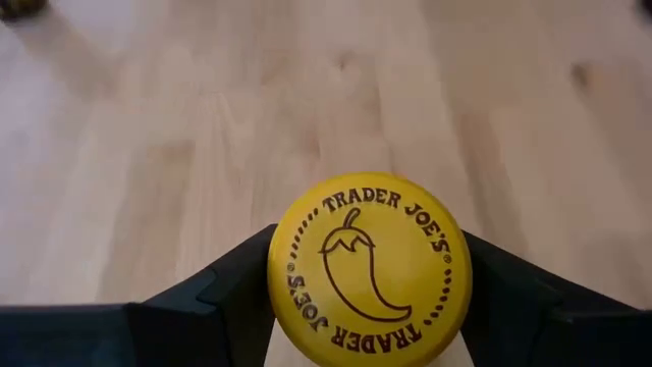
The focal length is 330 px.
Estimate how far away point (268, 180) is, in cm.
22.5
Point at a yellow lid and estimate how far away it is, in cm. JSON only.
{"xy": [370, 263], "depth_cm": 7.4}
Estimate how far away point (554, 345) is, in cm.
5.7
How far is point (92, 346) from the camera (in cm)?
3.5
